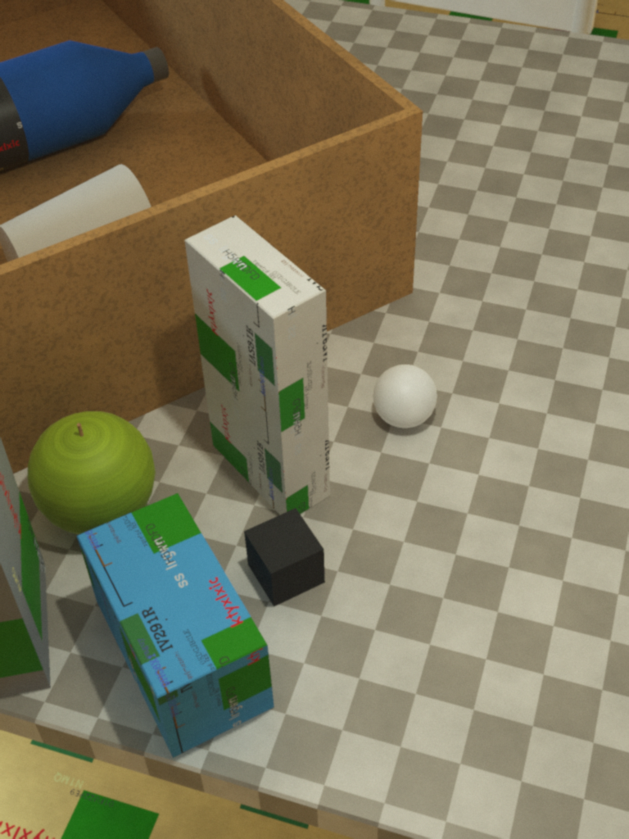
Looking at this photo, what's the depth of the spot at pixel <81, 385>? 78.2 centimeters
Does the gap between the lens and the ball near <405, 396> exceed 50 centimeters? (Y/N) Y
What's the z-distance of the spot at pixel <70, 540> from the camera? 76.1 centimeters
Which is closest to the camera between the box near <178, 623> and the bottle near <68, 96>? the box
Which would the camera see as farther away: the spot at pixel <1, 595> or the spot at pixel <342, 265>? the spot at pixel <342, 265>
